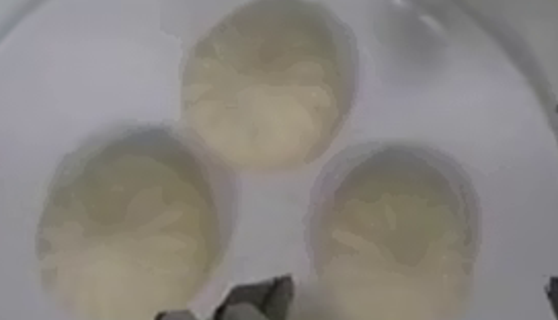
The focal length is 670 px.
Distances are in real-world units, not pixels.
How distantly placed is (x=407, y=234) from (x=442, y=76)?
0.08 metres

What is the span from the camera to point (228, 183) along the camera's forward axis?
33.9cm

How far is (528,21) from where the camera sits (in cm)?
34.7

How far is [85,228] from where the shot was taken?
13.22 inches

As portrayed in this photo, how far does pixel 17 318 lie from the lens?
1.089 feet

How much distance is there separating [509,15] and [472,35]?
1.77 inches

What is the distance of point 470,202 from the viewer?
0.33m

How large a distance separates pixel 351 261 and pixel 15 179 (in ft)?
0.53

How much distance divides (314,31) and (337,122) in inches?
1.83

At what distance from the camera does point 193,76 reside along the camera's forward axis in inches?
13.35

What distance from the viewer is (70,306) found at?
33.6 cm

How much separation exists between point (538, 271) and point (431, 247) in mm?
55

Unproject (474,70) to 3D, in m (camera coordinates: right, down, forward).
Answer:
(0.098, -0.044, 0.323)

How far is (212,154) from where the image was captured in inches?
13.39

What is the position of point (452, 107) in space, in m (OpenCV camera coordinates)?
(0.088, -0.026, 0.331)

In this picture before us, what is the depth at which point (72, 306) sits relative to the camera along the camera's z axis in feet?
1.10

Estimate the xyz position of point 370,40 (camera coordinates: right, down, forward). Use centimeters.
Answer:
(4.6, -6.0, 33.3)

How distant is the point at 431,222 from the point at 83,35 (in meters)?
0.19
